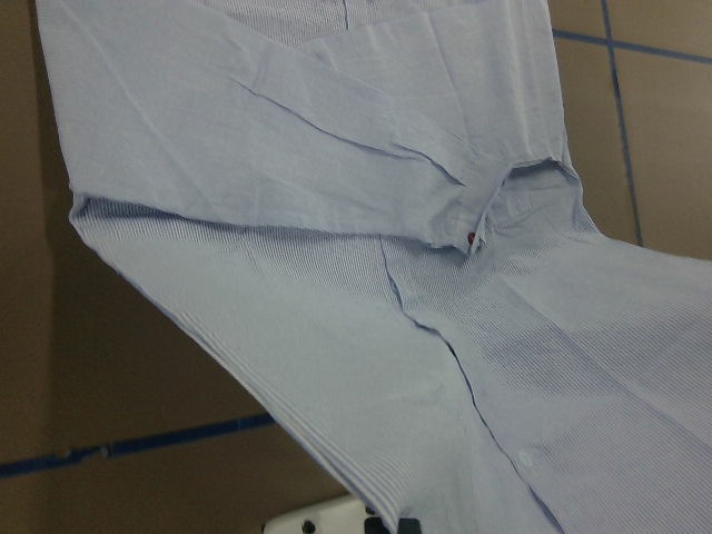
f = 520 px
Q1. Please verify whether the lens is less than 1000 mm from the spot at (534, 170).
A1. Yes.

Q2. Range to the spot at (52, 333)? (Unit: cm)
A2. Approximately 39 cm.

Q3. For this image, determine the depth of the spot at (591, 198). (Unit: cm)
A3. Approximately 64 cm.

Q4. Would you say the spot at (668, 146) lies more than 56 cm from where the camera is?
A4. Yes.

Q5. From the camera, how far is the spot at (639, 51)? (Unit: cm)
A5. Approximately 72 cm.

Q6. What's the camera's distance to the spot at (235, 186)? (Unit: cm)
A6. Approximately 44 cm.

